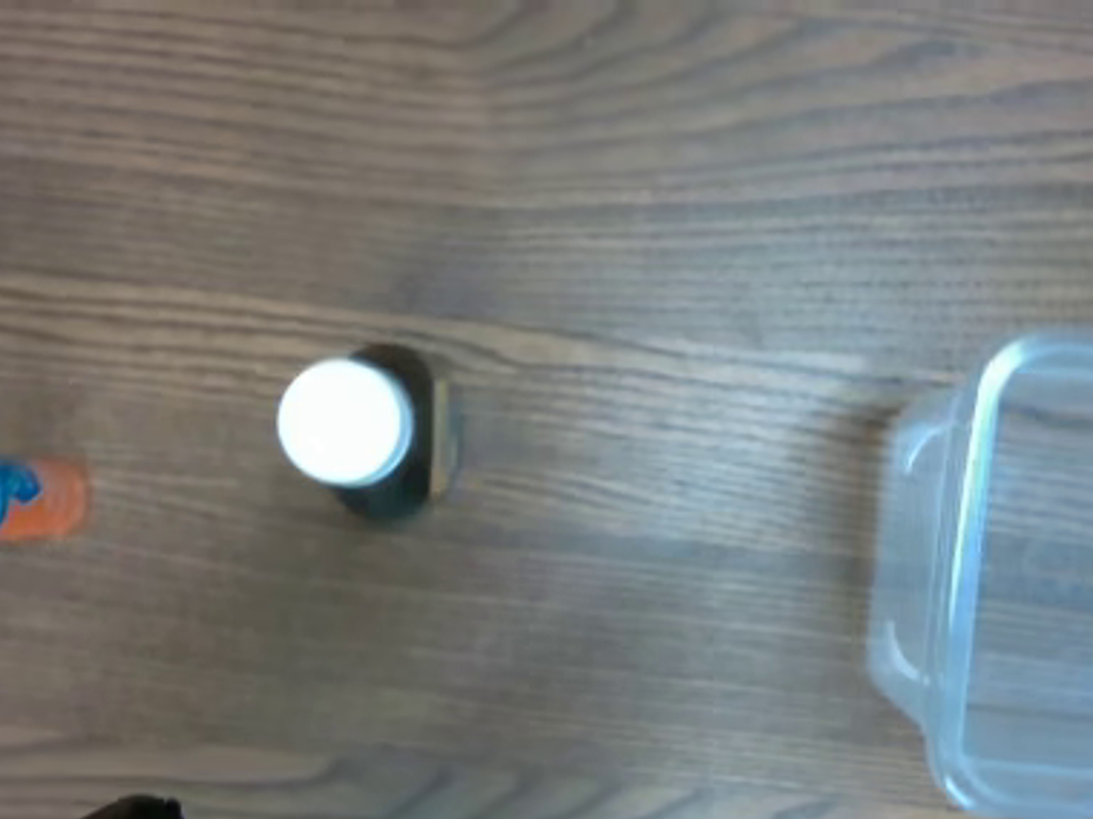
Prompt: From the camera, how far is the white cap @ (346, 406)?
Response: 0.224 m.

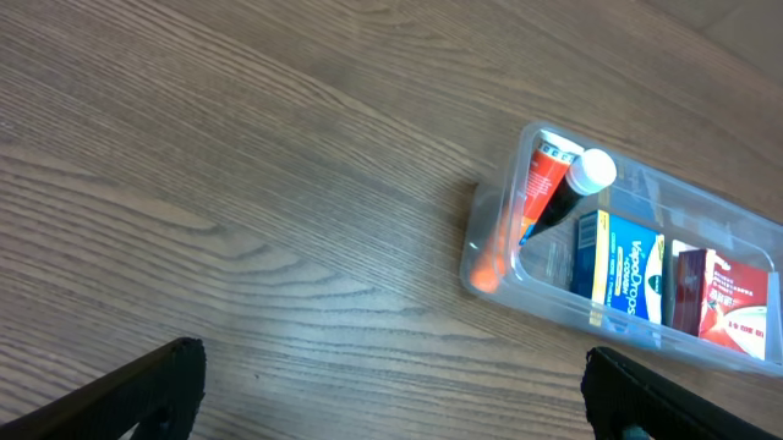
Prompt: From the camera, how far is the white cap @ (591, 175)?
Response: 0.290 m.

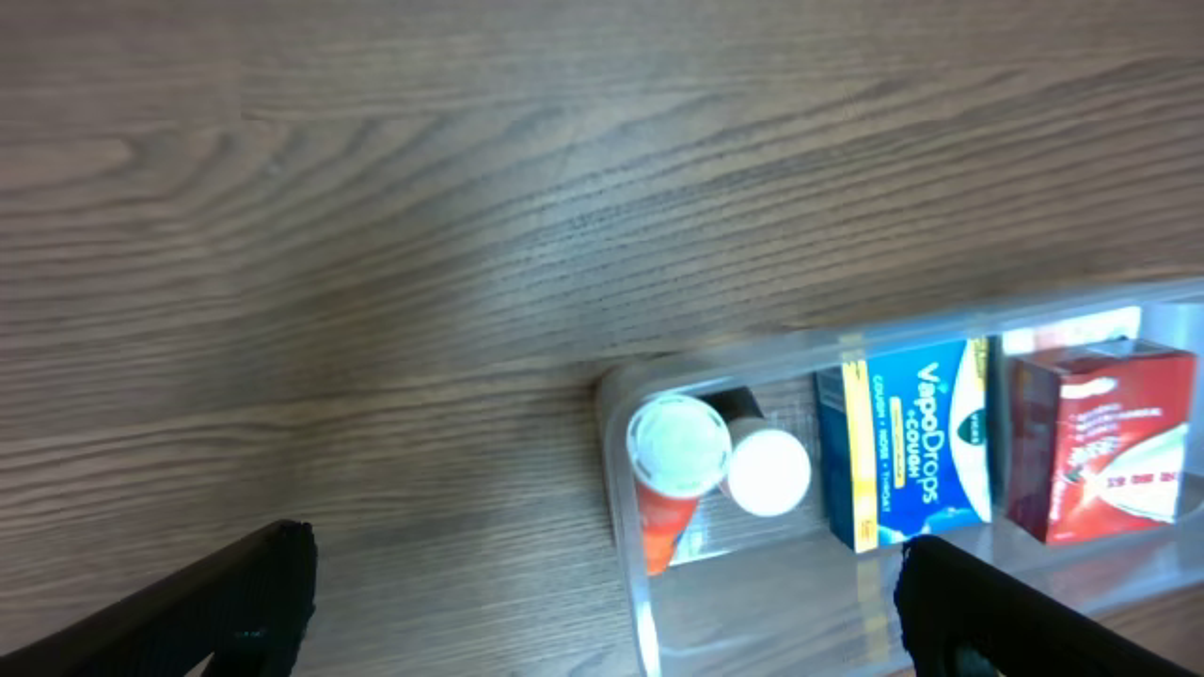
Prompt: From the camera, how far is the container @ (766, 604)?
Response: 0.302 m.

